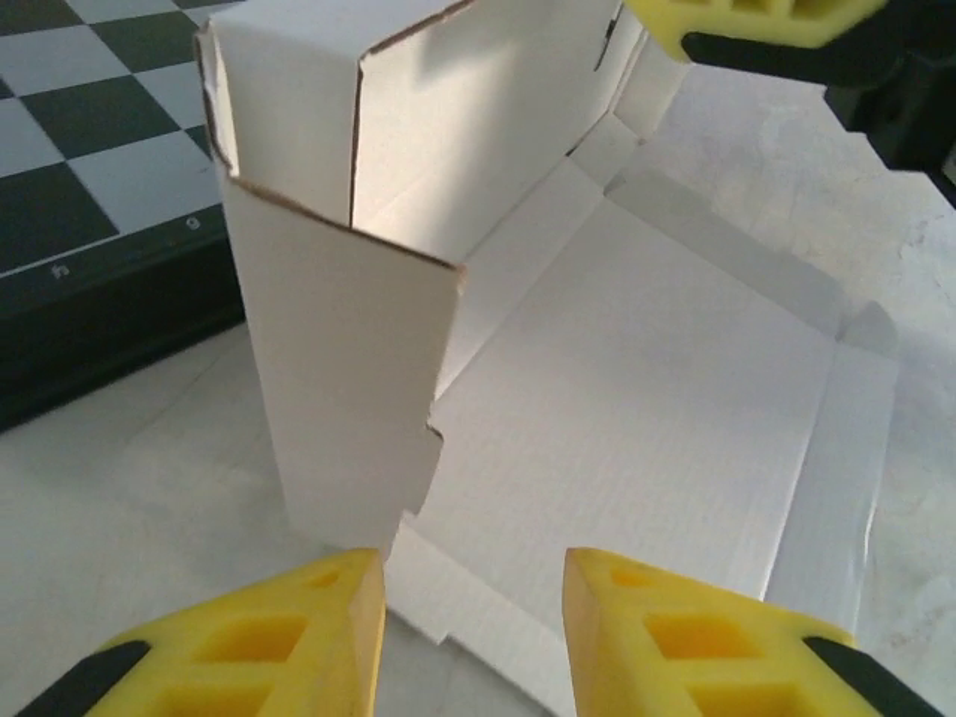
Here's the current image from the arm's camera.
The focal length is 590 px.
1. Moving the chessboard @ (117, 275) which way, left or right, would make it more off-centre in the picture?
Left
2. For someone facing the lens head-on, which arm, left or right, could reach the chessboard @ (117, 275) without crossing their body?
Right
